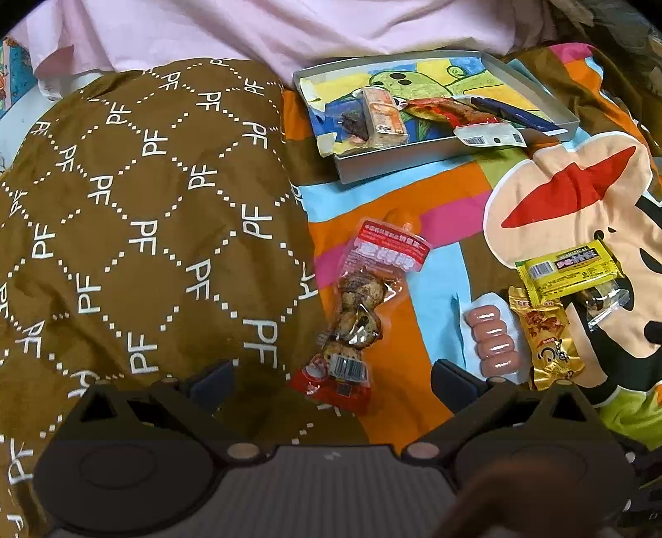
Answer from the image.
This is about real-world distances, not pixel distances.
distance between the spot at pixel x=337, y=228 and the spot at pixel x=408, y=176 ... 3.7 inches
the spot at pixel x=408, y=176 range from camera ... 11.7 inches
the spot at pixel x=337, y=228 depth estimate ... 11.6 inches
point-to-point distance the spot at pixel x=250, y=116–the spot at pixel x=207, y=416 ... 11.6 inches
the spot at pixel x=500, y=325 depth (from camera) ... 9.0 inches
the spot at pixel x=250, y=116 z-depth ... 10.7 inches
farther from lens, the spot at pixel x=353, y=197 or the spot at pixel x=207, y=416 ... The spot at pixel x=353, y=197
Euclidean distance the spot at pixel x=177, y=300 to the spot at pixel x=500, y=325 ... 10.3 inches
